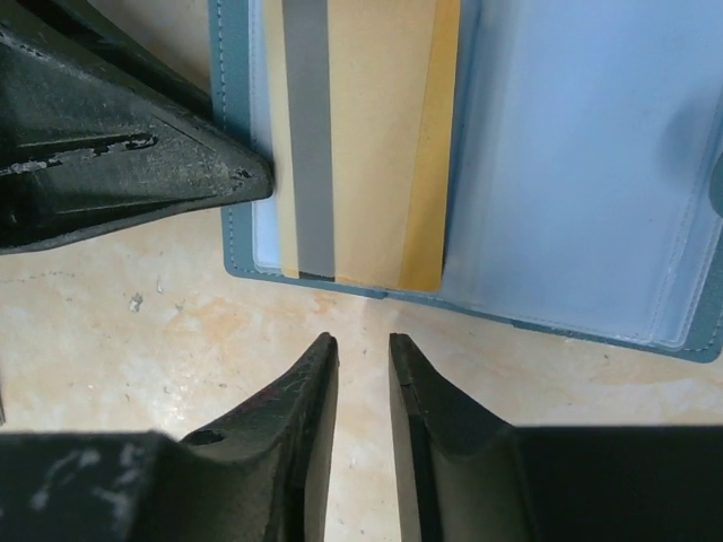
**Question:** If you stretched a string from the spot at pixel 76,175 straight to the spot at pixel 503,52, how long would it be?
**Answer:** 4.8 inches

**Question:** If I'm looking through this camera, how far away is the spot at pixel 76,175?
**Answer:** 5.5 inches

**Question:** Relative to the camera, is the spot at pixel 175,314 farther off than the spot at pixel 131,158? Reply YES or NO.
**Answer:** YES

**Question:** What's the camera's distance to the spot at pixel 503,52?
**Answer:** 5.0 inches

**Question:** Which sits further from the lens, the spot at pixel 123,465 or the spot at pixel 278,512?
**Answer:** the spot at pixel 278,512

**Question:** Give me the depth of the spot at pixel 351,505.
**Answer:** 7.7 inches

